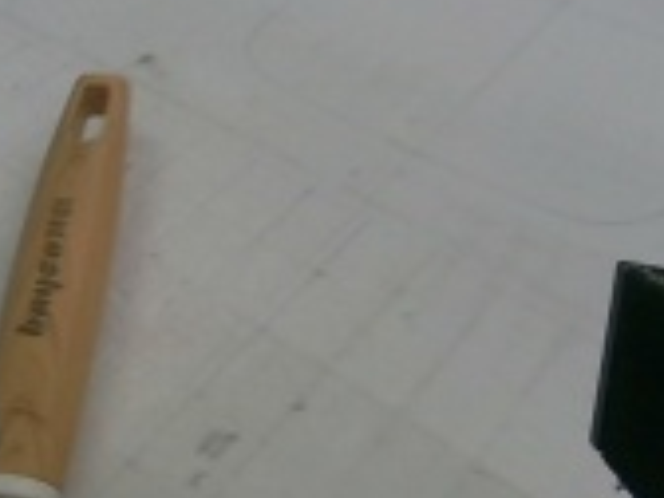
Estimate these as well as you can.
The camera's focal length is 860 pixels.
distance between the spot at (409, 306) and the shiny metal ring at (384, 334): shiny metal ring not visible
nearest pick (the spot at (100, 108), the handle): the handle
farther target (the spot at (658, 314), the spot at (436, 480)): the spot at (436, 480)
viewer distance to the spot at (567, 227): 242 millimeters
